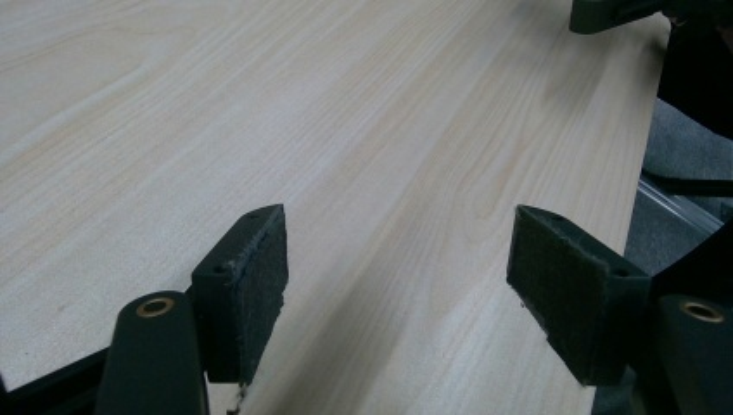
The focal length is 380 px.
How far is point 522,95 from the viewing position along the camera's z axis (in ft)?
0.717

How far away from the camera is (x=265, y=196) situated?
0.147 metres

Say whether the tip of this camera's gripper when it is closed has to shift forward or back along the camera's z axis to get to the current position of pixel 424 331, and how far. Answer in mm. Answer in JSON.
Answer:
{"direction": "forward", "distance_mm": 25}

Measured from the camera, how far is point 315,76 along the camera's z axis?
0.184m

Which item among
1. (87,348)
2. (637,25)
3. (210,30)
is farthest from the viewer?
(637,25)

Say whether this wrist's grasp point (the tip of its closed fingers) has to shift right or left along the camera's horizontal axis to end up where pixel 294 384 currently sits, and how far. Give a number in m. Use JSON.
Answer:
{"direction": "left", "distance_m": 0.033}

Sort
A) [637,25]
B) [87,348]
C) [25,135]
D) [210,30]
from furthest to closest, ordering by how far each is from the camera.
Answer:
[637,25] → [210,30] → [25,135] → [87,348]

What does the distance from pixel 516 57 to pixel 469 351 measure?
185mm

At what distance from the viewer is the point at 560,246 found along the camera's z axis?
0.264 feet

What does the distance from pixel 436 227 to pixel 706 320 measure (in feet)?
0.340

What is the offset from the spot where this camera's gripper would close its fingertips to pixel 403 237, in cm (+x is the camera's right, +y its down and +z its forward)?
(0.6, 0.5, 4.1)

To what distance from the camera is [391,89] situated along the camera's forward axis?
193 mm

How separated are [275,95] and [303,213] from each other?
61 mm

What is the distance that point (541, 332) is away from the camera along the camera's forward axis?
150 mm

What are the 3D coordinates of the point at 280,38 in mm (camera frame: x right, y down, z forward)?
(-44, -86, 191)

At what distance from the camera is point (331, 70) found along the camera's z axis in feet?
0.619

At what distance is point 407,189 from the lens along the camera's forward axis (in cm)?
16.6

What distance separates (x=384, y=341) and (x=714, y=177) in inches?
68.35

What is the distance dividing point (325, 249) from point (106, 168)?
3.38 inches

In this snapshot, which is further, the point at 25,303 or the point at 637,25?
the point at 637,25

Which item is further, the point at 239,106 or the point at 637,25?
the point at 637,25

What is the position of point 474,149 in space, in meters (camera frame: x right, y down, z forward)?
(0.054, -0.029, 0.188)

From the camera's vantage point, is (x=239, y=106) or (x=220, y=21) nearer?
(x=239, y=106)

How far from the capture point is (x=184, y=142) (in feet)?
0.490

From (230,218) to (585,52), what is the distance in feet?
0.851

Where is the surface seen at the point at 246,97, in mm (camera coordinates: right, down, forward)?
(-54, -49, 168)

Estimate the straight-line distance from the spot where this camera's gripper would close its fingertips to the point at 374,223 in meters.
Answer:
0.041
